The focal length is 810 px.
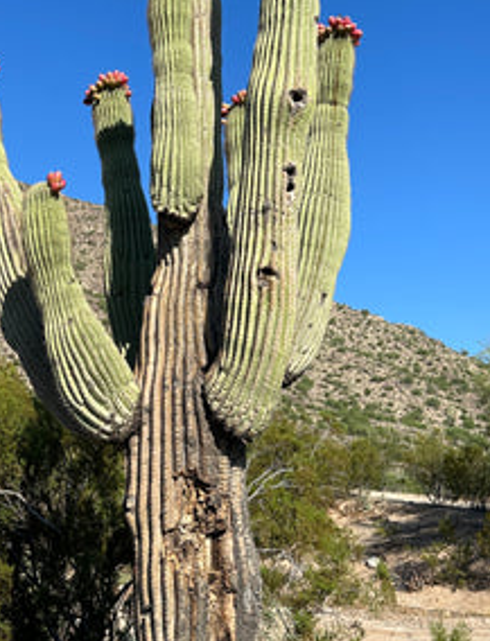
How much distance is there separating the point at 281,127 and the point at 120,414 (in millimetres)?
2005

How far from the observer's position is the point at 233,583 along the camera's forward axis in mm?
4901

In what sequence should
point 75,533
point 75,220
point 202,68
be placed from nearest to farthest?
1. point 202,68
2. point 75,533
3. point 75,220

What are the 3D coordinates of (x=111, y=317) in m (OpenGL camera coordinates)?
(-0.98, 0.03, -5.91)

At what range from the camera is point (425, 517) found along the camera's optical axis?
21.7 m

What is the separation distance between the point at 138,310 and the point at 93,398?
1002 mm

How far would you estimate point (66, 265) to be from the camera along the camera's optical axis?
511cm

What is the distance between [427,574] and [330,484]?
5029 millimetres

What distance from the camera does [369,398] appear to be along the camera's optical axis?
4217 cm

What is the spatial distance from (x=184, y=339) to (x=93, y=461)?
10.9 feet

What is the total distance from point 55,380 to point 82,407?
1.03 feet

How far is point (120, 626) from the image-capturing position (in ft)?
29.3

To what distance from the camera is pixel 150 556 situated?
4885 millimetres

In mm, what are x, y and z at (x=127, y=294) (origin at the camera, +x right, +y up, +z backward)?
(-855, 197, -5815)

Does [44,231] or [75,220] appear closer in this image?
[44,231]

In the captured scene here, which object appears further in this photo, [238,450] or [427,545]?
[427,545]

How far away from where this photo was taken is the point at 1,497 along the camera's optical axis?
7.72m

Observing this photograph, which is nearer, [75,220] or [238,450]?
[238,450]

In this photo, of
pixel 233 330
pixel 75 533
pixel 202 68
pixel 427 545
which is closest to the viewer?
pixel 233 330

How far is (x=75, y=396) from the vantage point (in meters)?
5.01

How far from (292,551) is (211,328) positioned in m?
5.76

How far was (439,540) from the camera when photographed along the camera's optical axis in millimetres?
19028

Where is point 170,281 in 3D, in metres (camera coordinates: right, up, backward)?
(-0.49, 0.27, -5.25)
